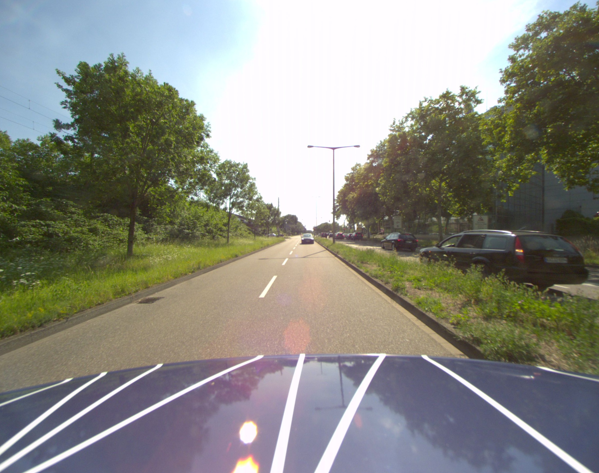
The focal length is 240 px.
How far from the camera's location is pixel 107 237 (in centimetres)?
1398

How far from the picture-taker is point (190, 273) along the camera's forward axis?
9.02 m

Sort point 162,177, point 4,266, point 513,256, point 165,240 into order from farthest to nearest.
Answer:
point 165,240 > point 162,177 > point 4,266 > point 513,256

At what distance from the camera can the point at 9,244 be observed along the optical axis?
9284 mm

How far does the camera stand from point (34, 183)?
14.1 meters

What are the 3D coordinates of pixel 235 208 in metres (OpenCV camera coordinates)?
(-7.48, -3.26, 27.72)

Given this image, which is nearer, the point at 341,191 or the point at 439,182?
the point at 439,182

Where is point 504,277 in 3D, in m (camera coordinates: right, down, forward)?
(4.83, 0.97, 5.53)

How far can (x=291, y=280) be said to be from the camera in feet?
27.5

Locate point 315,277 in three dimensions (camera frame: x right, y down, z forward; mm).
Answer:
(606, 1507, 8824)

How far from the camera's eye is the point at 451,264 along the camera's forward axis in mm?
6198

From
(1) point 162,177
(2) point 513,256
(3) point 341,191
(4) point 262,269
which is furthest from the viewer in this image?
(3) point 341,191

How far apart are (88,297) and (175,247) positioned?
1332 cm

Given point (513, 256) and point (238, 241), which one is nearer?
point (513, 256)

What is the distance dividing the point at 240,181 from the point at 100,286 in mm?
20177

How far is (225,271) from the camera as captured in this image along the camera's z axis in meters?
11.2

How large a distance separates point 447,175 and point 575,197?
35.5 m

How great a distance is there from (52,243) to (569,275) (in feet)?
52.9

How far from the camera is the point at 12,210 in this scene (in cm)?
1102

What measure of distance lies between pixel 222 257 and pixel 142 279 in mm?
6286

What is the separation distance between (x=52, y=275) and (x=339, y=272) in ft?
30.9

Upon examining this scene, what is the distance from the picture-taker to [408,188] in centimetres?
3006

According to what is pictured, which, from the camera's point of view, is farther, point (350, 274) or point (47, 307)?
point (350, 274)
